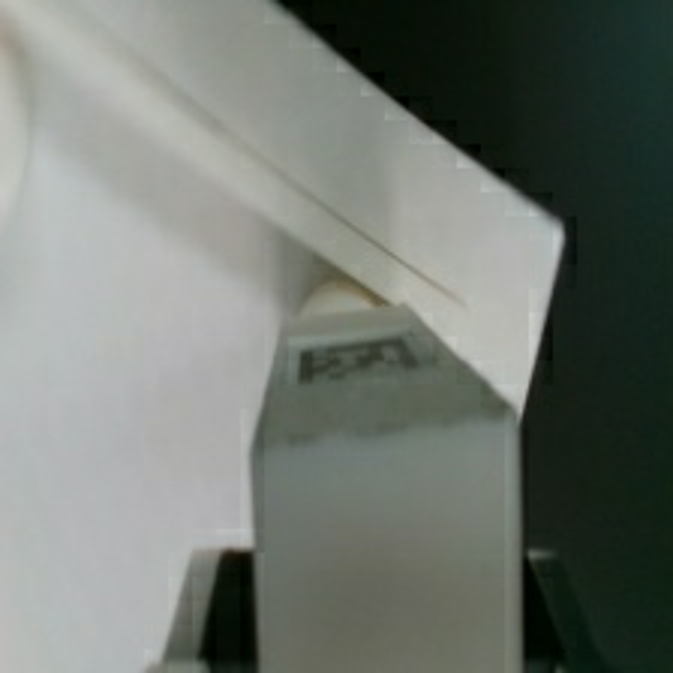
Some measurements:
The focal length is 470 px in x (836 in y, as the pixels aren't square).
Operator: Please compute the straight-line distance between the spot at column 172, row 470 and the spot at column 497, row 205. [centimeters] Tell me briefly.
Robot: approx 10.5 cm
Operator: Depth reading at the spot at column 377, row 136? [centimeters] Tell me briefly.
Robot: It's about 12.0 cm away.
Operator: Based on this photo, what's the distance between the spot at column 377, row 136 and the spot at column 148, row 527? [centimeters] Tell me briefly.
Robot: The distance is about 9.8 cm.
